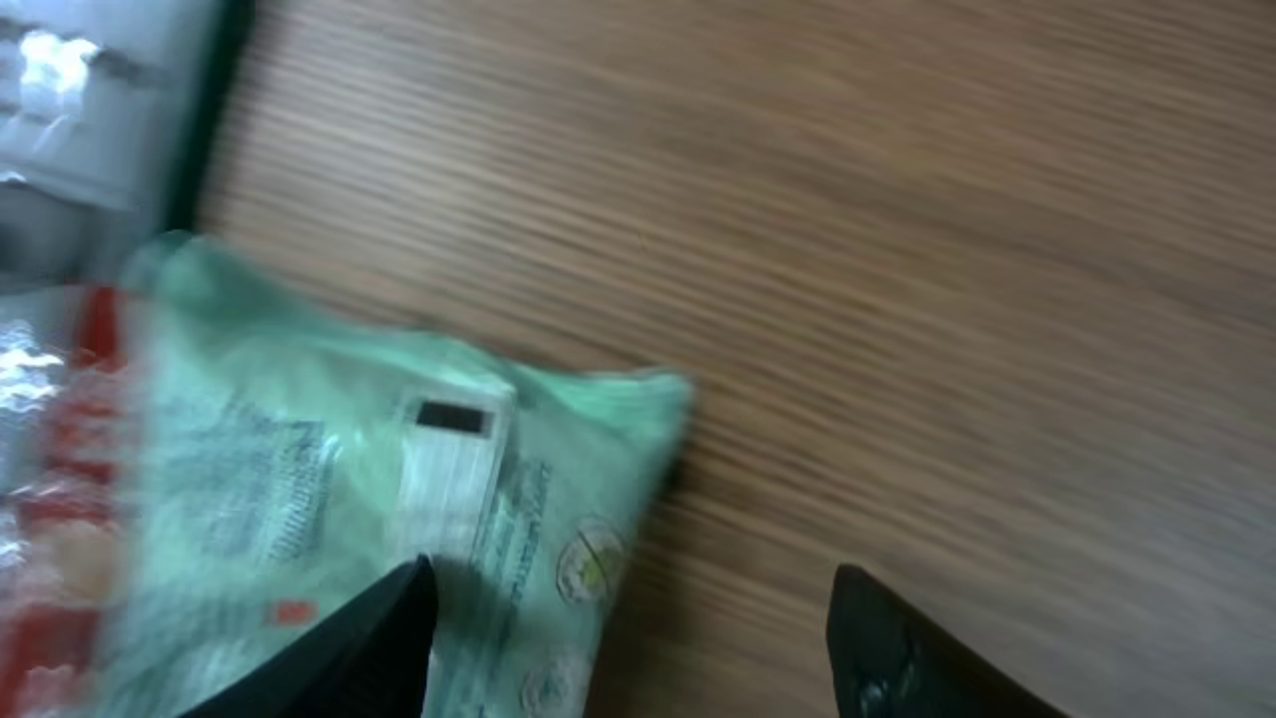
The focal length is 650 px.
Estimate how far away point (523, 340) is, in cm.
12.1
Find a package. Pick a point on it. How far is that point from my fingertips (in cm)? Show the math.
Where the fingertips would meet: pixel (630, 595), depth ≈ 9.5 cm
Package: pixel (312, 479), depth ≈ 9.8 cm
Forward = object depth - fingertip depth = 9.8 - 9.5 = 0.3 cm
Right of the fingertips ≈ -4.8 cm
Down from the fingertips ≈ -1.6 cm
Total distance = √(forward² + right² + down²) = √(0.3² + (-4.8)² + (-1.6)²) = 5.1 cm
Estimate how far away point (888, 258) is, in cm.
11.2
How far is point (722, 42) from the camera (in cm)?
11.5
